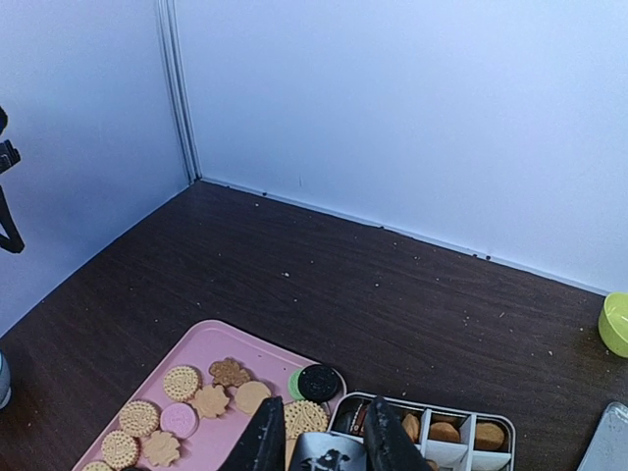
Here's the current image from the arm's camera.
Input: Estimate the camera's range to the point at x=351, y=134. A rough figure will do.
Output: 0.56 m
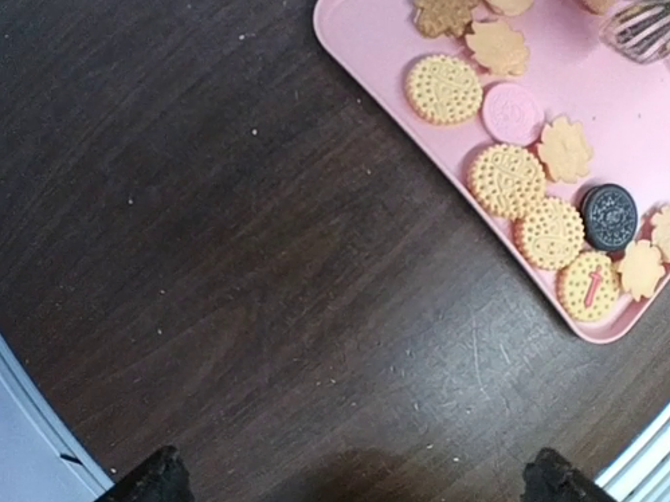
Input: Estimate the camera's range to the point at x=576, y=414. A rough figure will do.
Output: 0.28 m
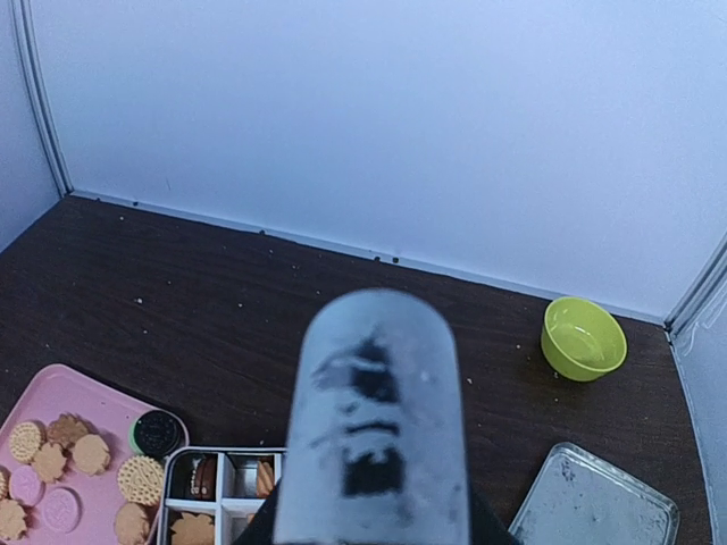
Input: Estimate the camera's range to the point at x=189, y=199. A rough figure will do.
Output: 0.58 m
